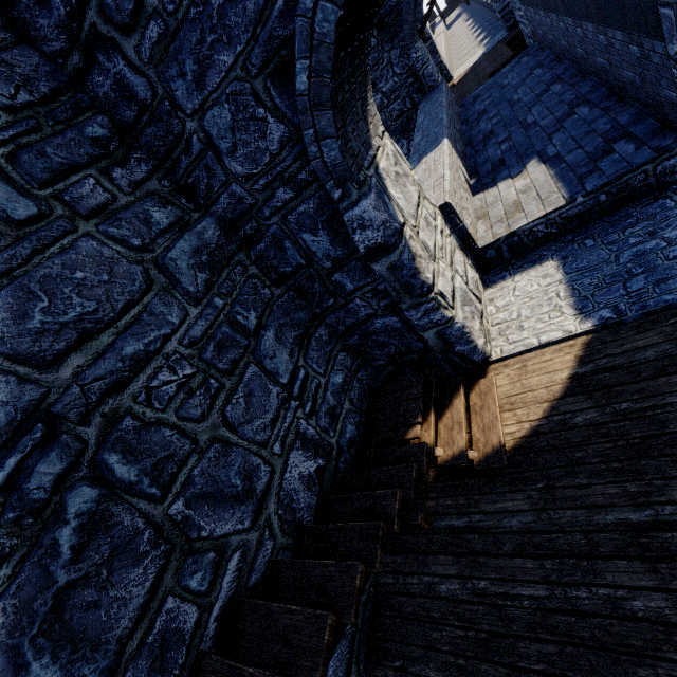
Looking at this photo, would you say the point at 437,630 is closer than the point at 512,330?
Yes

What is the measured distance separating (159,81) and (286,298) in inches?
93.2

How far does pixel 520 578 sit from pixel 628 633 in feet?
2.37

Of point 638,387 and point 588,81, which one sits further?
point 588,81

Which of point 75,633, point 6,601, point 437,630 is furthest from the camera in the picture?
point 437,630

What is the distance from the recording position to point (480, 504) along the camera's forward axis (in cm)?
352

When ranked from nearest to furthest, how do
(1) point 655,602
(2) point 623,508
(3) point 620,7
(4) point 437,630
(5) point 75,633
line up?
1. (5) point 75,633
2. (1) point 655,602
3. (2) point 623,508
4. (4) point 437,630
5. (3) point 620,7

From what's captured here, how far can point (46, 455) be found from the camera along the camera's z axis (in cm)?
213

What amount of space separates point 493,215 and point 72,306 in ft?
20.3

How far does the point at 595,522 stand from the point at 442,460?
1.38 m

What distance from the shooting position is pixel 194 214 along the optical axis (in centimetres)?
363

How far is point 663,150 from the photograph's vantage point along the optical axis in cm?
430

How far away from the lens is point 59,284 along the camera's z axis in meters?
2.52

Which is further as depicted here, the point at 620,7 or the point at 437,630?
the point at 620,7

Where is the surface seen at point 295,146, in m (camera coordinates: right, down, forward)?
(-0.40, -1.80, 3.18)

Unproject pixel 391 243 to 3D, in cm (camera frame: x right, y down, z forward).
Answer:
(55, -97, 346)

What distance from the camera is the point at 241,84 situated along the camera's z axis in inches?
115

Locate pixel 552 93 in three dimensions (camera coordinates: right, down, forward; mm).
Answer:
(4788, -5474, 7566)

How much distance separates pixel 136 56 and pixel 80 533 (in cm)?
375

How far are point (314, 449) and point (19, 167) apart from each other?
11.7ft

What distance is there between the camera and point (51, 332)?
93.6 inches

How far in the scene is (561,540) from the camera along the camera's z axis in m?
2.89

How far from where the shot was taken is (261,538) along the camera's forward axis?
297 cm
